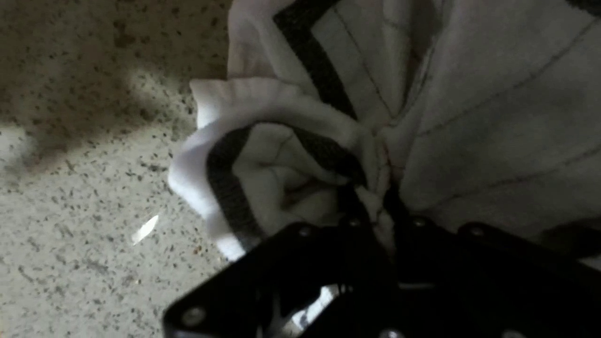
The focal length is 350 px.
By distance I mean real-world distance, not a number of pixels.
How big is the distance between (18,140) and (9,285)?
4.59 inches

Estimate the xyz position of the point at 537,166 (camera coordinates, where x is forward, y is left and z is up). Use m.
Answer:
(0.127, -0.087, 0.001)

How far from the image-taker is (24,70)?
19.2 centimetres

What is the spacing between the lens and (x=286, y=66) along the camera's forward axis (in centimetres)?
14.7

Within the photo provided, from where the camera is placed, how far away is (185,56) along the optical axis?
17.6cm

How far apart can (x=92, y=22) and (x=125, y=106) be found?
4.4 cm

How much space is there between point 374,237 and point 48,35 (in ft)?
0.643

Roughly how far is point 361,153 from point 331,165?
0.54 inches

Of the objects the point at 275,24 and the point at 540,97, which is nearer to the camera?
the point at 540,97

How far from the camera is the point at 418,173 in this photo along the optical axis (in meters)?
0.138

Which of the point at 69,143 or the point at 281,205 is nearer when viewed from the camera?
the point at 281,205

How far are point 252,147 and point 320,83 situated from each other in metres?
0.040

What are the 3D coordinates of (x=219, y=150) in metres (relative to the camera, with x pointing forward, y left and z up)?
(0.139, 0.033, 0.007)

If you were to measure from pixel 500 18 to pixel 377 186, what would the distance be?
7.5 cm

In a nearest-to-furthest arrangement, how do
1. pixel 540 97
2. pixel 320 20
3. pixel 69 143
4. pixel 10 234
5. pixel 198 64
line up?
1. pixel 540 97
2. pixel 320 20
3. pixel 198 64
4. pixel 69 143
5. pixel 10 234

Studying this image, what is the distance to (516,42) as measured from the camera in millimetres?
117

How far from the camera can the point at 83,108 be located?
194 mm

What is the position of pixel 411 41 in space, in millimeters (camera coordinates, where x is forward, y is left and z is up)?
(141, -45, 52)

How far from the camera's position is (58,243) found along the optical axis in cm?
22.8

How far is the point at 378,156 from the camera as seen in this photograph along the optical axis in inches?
5.86

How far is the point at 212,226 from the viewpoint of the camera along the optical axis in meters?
0.138

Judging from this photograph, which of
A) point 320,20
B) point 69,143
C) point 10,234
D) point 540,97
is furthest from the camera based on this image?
point 10,234

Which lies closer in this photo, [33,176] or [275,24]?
[275,24]
